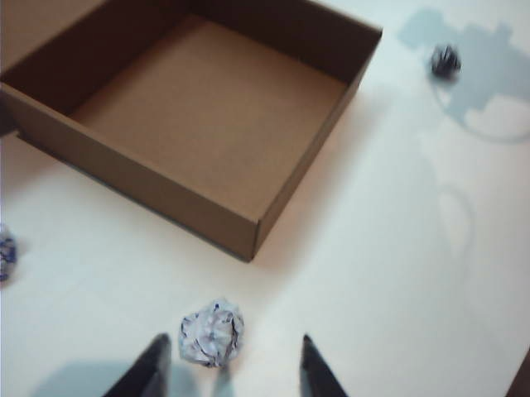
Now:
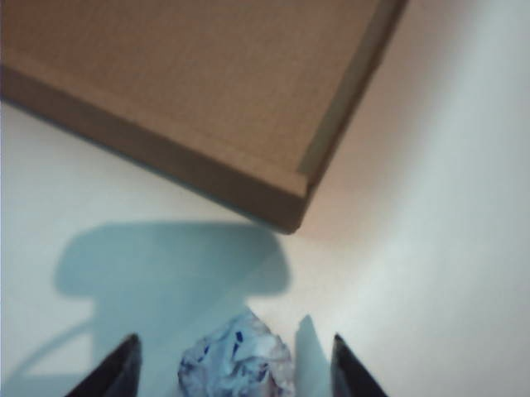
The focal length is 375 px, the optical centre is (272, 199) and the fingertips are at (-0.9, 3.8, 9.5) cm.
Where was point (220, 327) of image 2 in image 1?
[205, 306]
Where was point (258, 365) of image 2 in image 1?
[227, 315]
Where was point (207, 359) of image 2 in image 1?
[198, 319]
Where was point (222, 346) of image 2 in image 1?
[206, 314]
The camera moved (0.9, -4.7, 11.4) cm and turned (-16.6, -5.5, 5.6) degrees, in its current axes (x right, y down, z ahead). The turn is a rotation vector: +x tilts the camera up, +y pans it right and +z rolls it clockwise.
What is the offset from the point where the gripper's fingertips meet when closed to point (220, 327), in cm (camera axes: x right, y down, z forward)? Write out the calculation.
Match in image 1: (205, 306)
Lens distortion: small
Corrected for the turn = (205, 306) rotated by (16.6, 5.5, -5.6) degrees = (249, 198)
Shift in y = 198 − 327 = -129 px
Pixels from centre = 198 − 199 = -1 px
Depth = (focal length × move down − pixels from centre × move ahead) ÷ shift = (375 × (-4.7) − (-1) × 11.4) ÷ (-129) = (-1762.5 − (-11.4)) ÷ (-129) = -1751.1 ÷ (-129) = 13.6 cm
Right of the camera = (x − centre x) × depth ÷ focal length = (220 − 272) × 13.6 ÷ 375 = -1.9 cm
Down from the camera = (y − centre y) × depth ÷ focal length = (327 − 199) × 13.6 ÷ 375 = 4.6 cm
From the fingertips = (right, down, depth) − fingertips = (-1.9, 4.6, 13.6) − (-0.9, 3.8, 9.5) = (-1.0, 0.8, 4.1) cm
Between the fingers? no
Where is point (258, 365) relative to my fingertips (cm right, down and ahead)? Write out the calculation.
Match in image 1: (227, 315)
Lens distortion: small
Corrected for the turn = (227, 315) rotated by (16.6, 5.5, -5.6) degrees = (270, 204)
Shift in y = 204 − 365 = -161 px
Pixels from centre = 204 − 199 = 5 px
Depth = (focal length × move down − pixels from centre × move ahead) ÷ shift = (375 × (-4.7) − 5 × 11.4) ÷ (-161) = (-1762.5 − 57) ÷ (-161) = -1819.5 ÷ (-161) = 11.3 cm
Right of the camera = (x − centre x) × depth ÷ focal length = (258 − 272) × 11.3 ÷ 375 = -0.4 cm
Down from the camera = (y − centre y) × depth ÷ focal length = (365 − 199) × 11.3 ÷ 375 = 5.0 cm
From the fingertips = (right, down, depth) − fingertips = (-0.4, 5.0, 11.3) − (-0.9, 3.8, 9.5) = (0.5, 1.2, 1.8) cm
Between the fingers? no
